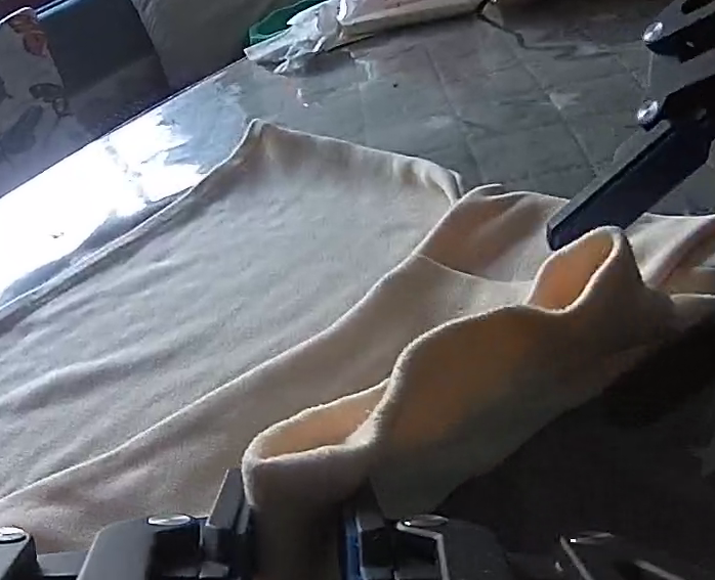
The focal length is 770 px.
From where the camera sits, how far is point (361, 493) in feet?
0.447

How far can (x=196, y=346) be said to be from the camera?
0.306 metres

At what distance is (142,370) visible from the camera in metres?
0.303

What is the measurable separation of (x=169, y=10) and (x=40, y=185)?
4.979ft

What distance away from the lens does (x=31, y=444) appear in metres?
0.279

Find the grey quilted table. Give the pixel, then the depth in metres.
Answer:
(497, 97), 0.438 metres

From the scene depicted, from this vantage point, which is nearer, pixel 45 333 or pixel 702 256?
pixel 702 256

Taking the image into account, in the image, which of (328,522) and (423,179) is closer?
(328,522)

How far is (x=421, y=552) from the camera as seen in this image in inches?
4.18

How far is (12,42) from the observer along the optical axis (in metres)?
1.689

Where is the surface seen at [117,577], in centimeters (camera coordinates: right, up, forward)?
(-2.9, -3.6, 8.6)

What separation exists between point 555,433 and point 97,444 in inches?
6.49

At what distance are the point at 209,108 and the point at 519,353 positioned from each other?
19.17 inches

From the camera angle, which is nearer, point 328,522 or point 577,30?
point 328,522

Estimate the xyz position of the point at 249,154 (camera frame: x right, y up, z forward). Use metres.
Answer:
(-0.064, 0.081, 0.446)

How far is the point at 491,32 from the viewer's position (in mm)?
559

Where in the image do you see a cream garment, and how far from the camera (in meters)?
[169, 343], 0.314 meters

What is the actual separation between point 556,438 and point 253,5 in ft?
6.501

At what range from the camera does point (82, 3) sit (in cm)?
184.5
